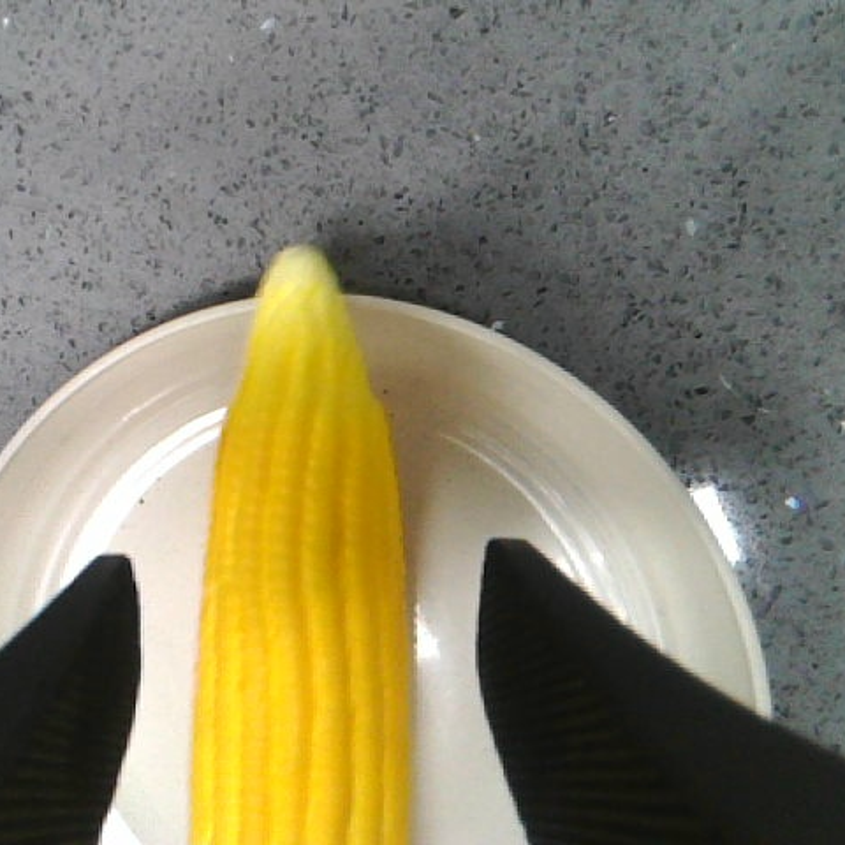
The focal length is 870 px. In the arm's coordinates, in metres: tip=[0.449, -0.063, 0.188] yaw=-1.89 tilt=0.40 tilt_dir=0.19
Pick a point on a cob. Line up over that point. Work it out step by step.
Cob: at (301, 699)
Where the gripper would land: (354, 531)
Gap right in the image ≈ -0.009 m
Gap up in the image ≈ -0.031 m
Image right, in the arm's axes = (cos(yaw), sin(yaw)) = (cos(-1.89), sin(-1.89)) = (-0.314, -0.949)
Image up, in the arm's axes = (-sin(yaw), cos(yaw)) = (0.949, -0.314)
Move = gap right × image right + gap up × image up = -0.009 × (-0.314, -0.949) + (-0.031) × (0.949, -0.314) = (-0.027, 0.018) m
Target = tip + move = (0.449, -0.063) + (-0.027, 0.018) = (0.422, -0.045) m
Distance to move = √((-0.027)² + 0.018²) = 0.032 m
Lined up already (within 0.02 m)? 0.032 ≥ 0.02, so no
